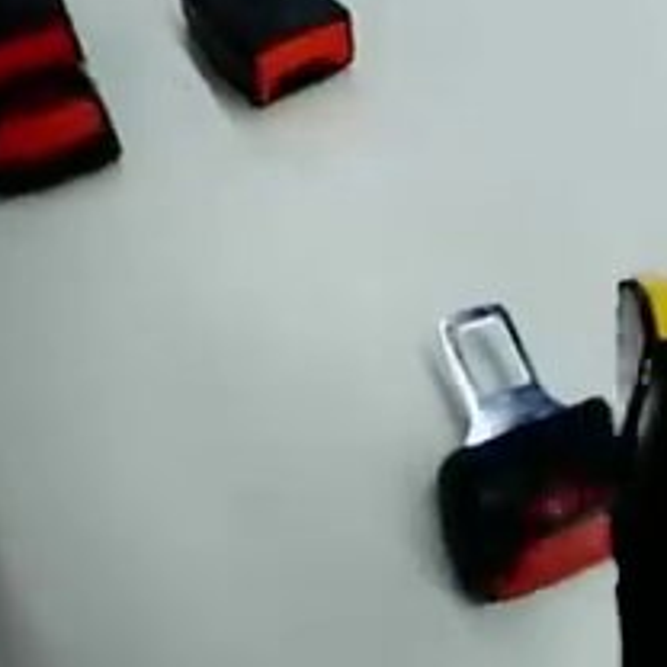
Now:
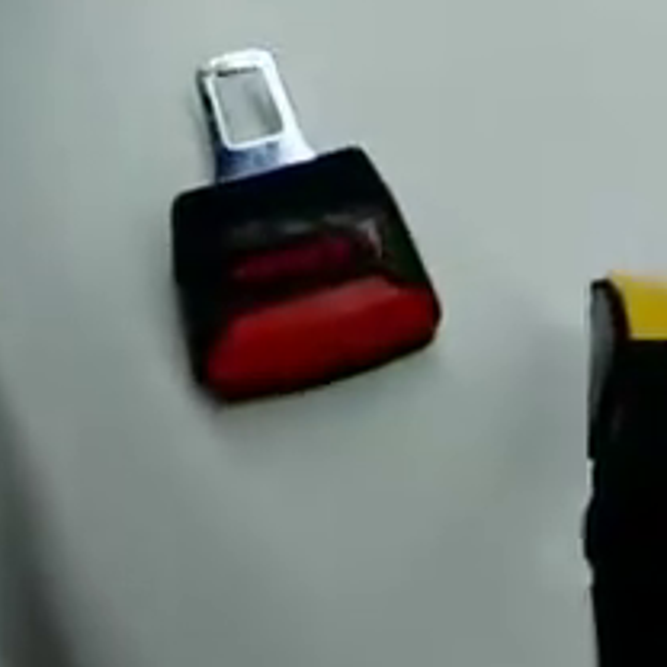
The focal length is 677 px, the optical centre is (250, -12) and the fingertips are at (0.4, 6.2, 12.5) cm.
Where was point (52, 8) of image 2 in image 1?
[254, 235]
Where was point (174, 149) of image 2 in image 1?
[408, 391]
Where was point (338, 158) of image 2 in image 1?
[583, 409]
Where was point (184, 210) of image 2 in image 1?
[457, 464]
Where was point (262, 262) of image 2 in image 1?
[531, 506]
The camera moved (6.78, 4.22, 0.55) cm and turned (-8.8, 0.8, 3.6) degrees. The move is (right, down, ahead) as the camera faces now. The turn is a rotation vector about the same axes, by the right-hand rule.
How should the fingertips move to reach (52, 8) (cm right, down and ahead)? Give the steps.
In image 1: (254, 235)
Lens distortion: small
Without the rotation = (254, 235) rotated by (8.8, -0.8, -3.6) degrees = (256, 122)
Disparity in x = 256 - 52 = 204 px
Pixels from centre = 256 - 250 = 6 px
Depth = (focal length * move right - pixels from centre * move ahead) / disparity = (677 * 6.78 - 6 * 0.55) / 204 = (4590.06 - 3.3) / 204 = 4586.76 / 204 = 22.5 cm
Right of the camera ≈ -6.8 cm
Down from the camera ≈ 0.7 cm
Offset = (right, down, depth) - fingertips = (-6.8, 0.7, 22.5) - (0.4, 6.2, 12.5) = (-7.2, -5.5, 10.0) cm
Between the fingers? no
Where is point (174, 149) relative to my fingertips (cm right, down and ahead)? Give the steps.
In image 1: (408, 391)
Lens distortion: too large to triangulate
Depth ≈ 17.4 cm
Right of the camera = (x - centre x) * depth / focal length = (174 - 250) * 17.4 / 677 = -2.0 cm
Down from the camera = (y - centre y) * depth / focal length = (149 - (-12)) * 17.4 / 677 = 4.1 cm
Offset = (right, down, depth) - fingertips = (-2.0, 4.1, 17.4) - (0.4, 6.2, 12.5) = (-2.4, -2.1, 4.9) cm
Between the fingers? no
